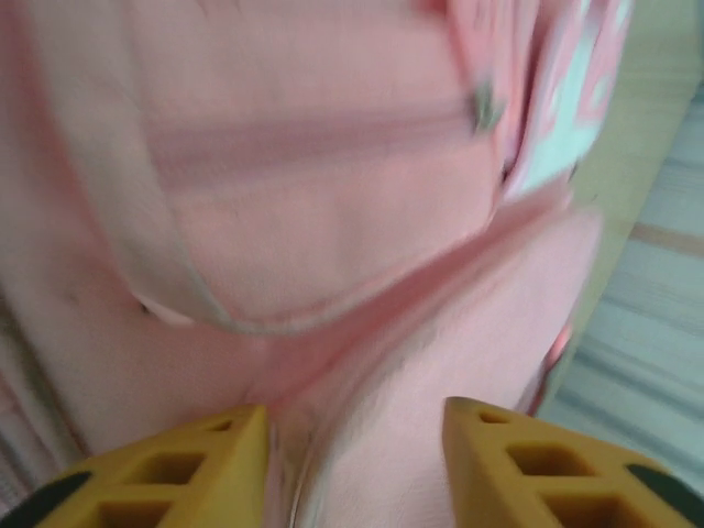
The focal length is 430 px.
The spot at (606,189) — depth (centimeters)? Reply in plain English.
Measured from the camera, the spot at (606,189) is 50.2 cm away.
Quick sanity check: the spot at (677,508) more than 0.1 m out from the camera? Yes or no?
no
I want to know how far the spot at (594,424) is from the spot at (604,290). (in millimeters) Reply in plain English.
From the spot at (594,424) to the spot at (604,290) it is 213 mm.
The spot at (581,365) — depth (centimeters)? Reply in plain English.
The camera is separated from the spot at (581,365) by 70.4 cm.
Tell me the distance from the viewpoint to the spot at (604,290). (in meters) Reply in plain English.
The spot at (604,290) lies at roughly 0.700 m from the camera.
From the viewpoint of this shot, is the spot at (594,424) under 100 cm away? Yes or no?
yes
